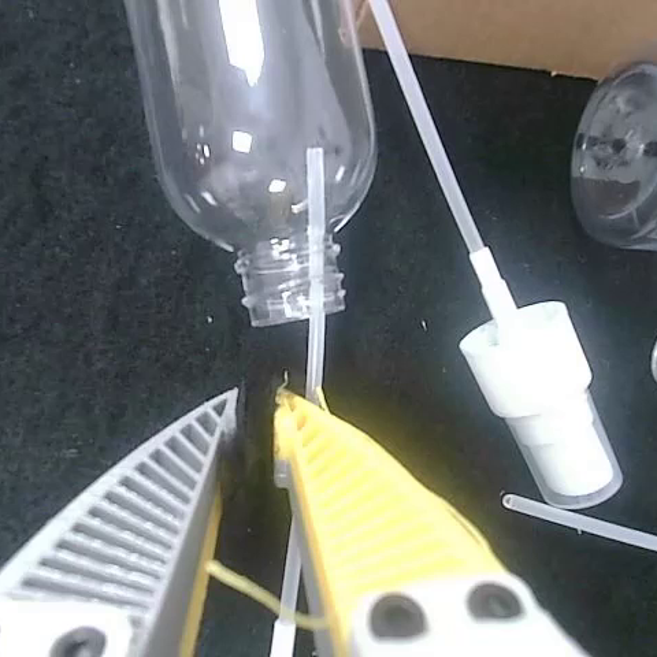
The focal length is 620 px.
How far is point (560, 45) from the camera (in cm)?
14.5
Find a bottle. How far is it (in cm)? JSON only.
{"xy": [249, 123], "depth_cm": 10.4}
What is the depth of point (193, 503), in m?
0.100
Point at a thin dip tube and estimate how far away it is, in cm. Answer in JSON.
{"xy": [312, 207], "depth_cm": 11.4}
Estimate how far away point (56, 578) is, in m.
0.083
